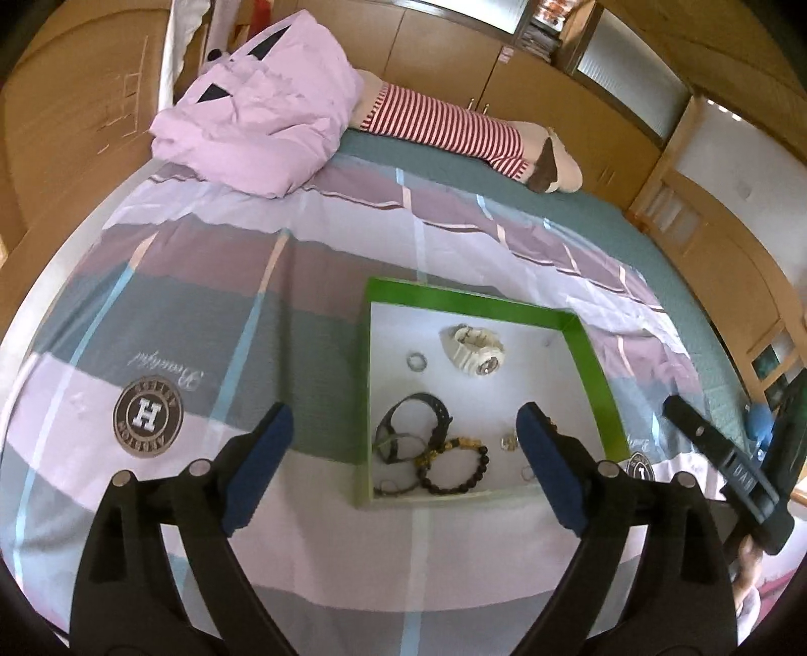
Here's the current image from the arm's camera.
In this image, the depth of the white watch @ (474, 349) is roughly 320 mm.
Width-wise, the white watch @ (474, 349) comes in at 63 mm.
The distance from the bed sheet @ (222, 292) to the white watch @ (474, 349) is 288 mm.
